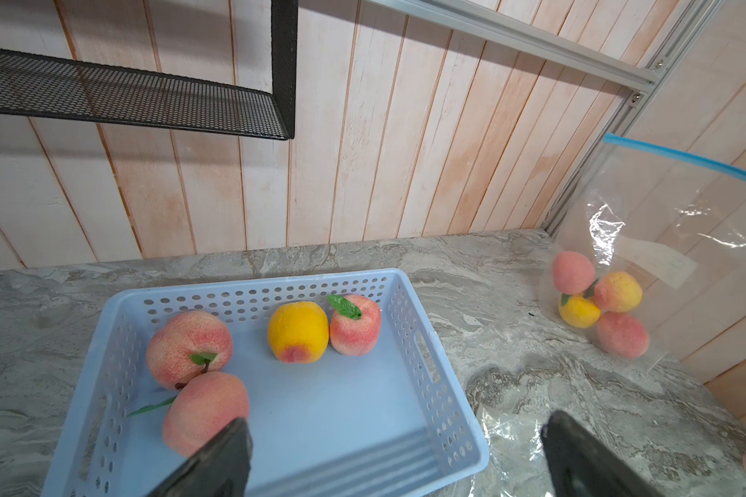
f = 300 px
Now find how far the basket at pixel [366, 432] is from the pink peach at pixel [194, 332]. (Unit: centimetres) About 21.7 cm apart.
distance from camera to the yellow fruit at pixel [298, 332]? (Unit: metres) Estimated at 0.353 m.
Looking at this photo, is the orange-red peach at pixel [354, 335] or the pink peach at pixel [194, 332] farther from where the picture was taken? The orange-red peach is the more distant one.
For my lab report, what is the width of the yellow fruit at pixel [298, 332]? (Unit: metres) 0.070 m or so.
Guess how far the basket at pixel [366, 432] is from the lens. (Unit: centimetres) The camera is 35.5 cm from the basket at pixel [366, 432].
